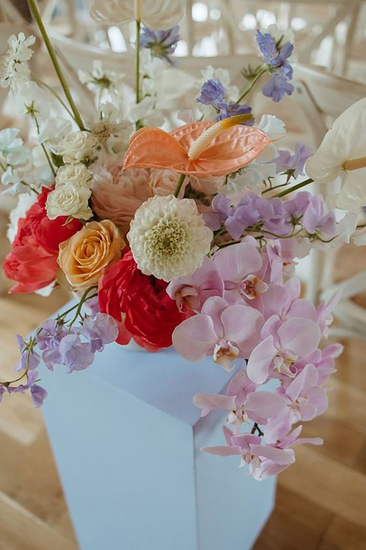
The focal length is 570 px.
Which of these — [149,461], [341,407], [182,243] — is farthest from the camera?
[341,407]

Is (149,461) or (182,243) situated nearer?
(182,243)

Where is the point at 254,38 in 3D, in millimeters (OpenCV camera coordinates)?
(280, -927, 2238)

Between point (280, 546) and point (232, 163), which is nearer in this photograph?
point (232, 163)

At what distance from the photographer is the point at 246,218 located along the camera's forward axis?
0.58m

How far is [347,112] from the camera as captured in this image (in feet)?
1.73

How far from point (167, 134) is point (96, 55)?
2.07ft

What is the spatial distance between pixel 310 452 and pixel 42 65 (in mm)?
2056

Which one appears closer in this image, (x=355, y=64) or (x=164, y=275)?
(x=164, y=275)

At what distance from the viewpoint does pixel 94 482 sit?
1013 mm

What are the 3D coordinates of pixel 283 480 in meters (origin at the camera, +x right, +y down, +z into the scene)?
(0.23, 0.48, 1.33)

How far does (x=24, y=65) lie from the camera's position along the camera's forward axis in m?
0.65

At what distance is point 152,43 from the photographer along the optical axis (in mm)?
801

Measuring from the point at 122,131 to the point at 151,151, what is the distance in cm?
15

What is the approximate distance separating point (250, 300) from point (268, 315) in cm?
3

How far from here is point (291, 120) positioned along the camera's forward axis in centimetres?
257

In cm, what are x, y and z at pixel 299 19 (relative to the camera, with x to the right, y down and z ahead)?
(57, -125, 279)

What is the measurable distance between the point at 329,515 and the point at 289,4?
78.1 inches

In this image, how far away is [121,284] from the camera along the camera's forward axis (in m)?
0.60

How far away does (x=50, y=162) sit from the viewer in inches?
28.0

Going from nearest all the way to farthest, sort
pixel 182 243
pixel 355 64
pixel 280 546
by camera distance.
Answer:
pixel 182 243
pixel 280 546
pixel 355 64

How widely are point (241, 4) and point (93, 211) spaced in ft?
9.29

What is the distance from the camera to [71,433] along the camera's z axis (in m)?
0.97
